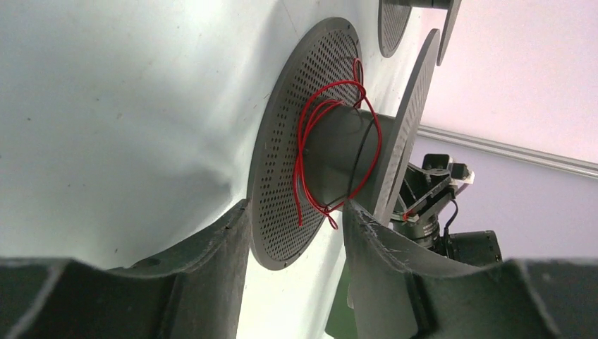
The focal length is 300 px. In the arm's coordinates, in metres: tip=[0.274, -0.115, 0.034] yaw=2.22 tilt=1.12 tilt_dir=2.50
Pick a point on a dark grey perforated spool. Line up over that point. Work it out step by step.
Dark grey perforated spool: at (326, 51)
Spot straight below the gripper: (248, 191)
Error right in the picture ≈ 0.094 m
Error up in the picture ≈ 0.050 m
Picture right, in the arm's axes = (cos(yaw), sin(yaw)) = (cos(2.22), sin(2.22)) = (-0.605, 0.797)
Picture up, in the arm's axes = (-sin(yaw), cos(yaw)) = (-0.797, -0.605)
Move = error right × picture right + error up × picture up = 0.094 × (-0.605, 0.797) + 0.050 × (-0.797, -0.605) = (-0.097, 0.045) m
Target = tip + move = (0.274, -0.115) + (-0.097, 0.045) = (0.177, -0.070) m
Length of the move = √((-0.097)² + 0.045²) = 0.107 m
Already lined up (within 0.02 m)? 0.107 ≥ 0.02, so no
